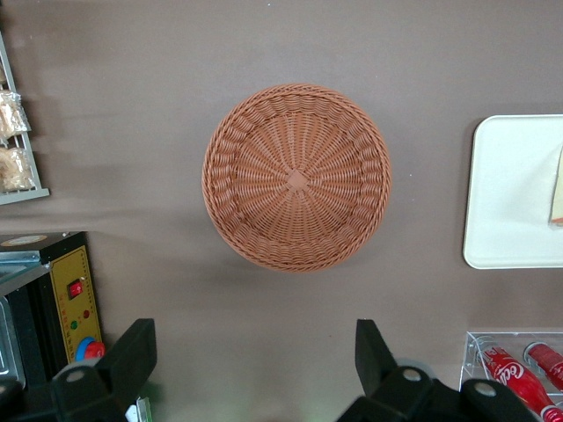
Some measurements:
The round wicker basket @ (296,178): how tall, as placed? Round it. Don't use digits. six centimetres
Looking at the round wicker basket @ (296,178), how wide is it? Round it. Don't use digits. twenty-nine centimetres
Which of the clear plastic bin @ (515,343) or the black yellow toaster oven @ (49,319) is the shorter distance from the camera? the black yellow toaster oven
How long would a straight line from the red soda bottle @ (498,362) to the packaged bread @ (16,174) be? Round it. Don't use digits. eighty-six centimetres
